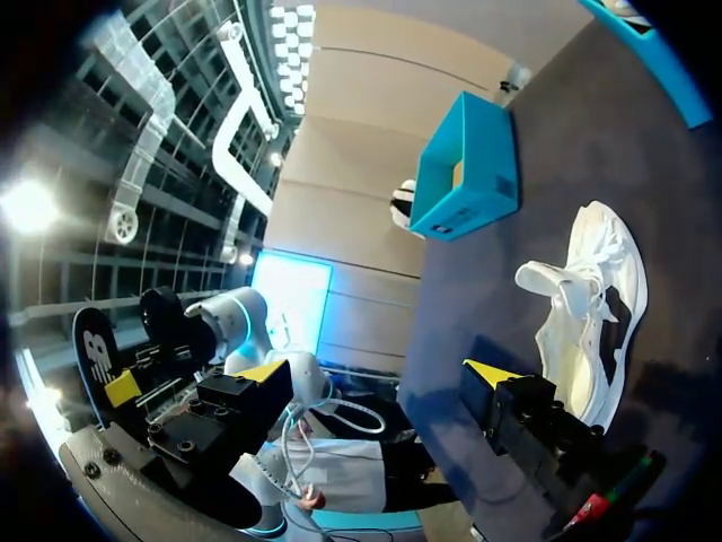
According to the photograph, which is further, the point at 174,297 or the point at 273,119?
the point at 273,119

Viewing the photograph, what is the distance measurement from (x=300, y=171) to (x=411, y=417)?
210.4 centimetres

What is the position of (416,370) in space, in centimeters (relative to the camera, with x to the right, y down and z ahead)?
(14.5, 34.0, 81.5)

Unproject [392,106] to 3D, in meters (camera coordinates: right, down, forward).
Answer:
(0.140, -1.600, 1.810)

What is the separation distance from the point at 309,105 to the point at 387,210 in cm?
135.5

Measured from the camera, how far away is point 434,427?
560 mm

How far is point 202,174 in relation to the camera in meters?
3.743

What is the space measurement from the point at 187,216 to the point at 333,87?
4057 mm

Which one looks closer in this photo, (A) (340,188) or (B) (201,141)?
(A) (340,188)

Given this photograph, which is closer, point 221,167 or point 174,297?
point 174,297

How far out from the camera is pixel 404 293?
213.8 cm

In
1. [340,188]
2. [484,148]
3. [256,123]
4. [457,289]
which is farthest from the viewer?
[256,123]

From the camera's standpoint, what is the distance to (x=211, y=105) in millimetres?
3007

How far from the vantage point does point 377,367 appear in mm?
2112

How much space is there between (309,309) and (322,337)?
13.73 inches

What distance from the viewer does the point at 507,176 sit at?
1.349ft

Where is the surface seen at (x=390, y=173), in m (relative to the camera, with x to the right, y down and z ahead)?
(0.131, -0.985, 2.097)

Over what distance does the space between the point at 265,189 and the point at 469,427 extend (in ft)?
20.227

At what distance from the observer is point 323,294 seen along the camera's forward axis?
184.8 cm

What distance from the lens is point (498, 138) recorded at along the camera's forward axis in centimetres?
41.8

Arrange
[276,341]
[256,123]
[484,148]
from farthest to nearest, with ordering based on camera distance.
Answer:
[256,123]
[276,341]
[484,148]

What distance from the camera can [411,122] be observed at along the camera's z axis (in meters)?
1.977

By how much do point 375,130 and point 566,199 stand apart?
2.267 metres
